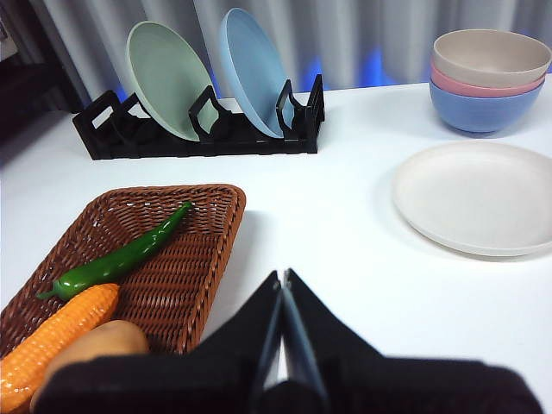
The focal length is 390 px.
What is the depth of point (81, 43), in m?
0.809
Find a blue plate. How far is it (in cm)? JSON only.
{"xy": [249, 69], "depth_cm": 61.2}
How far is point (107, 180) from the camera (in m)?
0.636
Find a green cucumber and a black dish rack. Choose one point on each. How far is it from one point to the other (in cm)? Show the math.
Green cucumber: pixel (121, 257), depth ≈ 42.0 cm
Black dish rack: pixel (207, 148), depth ≈ 64.6 cm
Gap in the image plane ≈ 15.8 cm
Depth gap = 64.6 − 42.0 = 22.6 cm
Straight-line distance = √(gap in the image plane² + depth gap²) = √(15.8² + 22.6²) = 27.6 cm
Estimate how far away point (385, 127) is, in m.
0.641
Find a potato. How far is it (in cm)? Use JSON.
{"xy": [96, 342], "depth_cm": 30.9}
